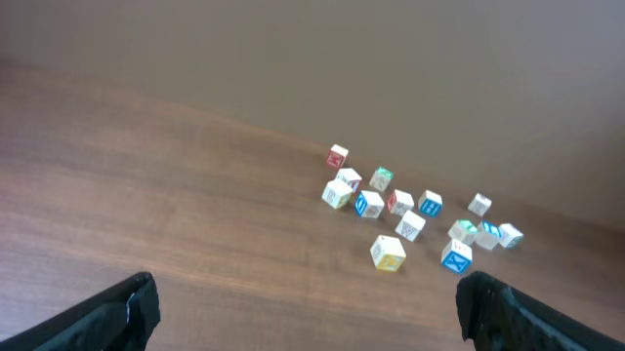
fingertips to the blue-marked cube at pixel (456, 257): 39.9 cm
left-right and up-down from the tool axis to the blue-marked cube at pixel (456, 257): 19.7 cm to the right, then 21.9 cm down
